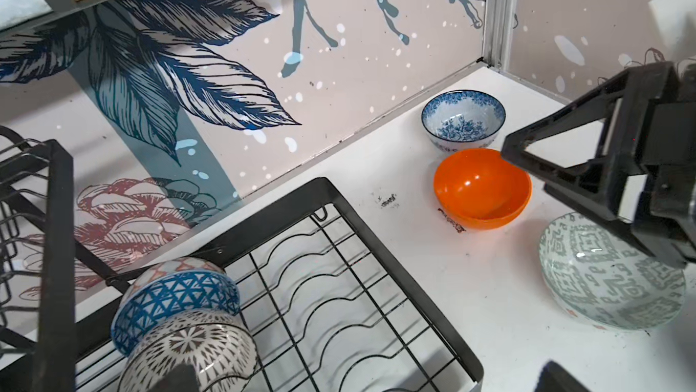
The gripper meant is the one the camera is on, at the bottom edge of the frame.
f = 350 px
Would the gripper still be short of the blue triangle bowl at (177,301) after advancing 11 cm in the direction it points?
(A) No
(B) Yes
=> (B) Yes
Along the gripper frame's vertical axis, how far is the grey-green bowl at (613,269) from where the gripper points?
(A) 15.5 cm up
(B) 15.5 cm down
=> (B) 15.5 cm down
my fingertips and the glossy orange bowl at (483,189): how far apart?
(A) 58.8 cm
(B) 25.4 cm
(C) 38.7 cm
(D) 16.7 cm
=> (C) 38.7 cm
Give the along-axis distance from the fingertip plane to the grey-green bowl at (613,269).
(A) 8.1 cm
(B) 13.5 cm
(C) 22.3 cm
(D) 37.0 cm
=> (C) 22.3 cm
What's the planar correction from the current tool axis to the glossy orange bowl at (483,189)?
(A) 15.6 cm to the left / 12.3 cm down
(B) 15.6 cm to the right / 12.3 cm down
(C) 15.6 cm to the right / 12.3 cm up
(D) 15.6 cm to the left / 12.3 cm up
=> (B) 15.6 cm to the right / 12.3 cm down
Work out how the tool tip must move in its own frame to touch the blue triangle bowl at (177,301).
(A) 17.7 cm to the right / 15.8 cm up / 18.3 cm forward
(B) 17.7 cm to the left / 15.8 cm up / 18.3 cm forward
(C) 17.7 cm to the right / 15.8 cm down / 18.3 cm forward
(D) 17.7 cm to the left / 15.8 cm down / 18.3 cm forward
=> (D) 17.7 cm to the left / 15.8 cm down / 18.3 cm forward
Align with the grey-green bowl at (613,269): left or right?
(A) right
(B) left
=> (A) right
